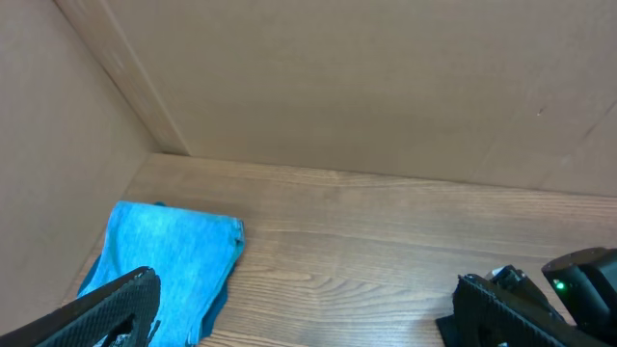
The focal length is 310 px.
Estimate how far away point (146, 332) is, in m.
0.089
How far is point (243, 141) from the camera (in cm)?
71.5
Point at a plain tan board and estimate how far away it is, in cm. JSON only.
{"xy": [78, 143], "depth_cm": 60.6}
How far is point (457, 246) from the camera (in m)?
0.624
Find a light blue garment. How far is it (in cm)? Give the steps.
Position in the image: (180, 241)
Edge pixels: (104, 246), (218, 292)
Apparent size = sqrt((218 - 104)^2 + (292 - 246)^2) = 123 px
Physical size ≈ 21.6 cm
Distance = focal length * physical size / apparent size = 310 * 21.6 / 123 = 54.4 cm
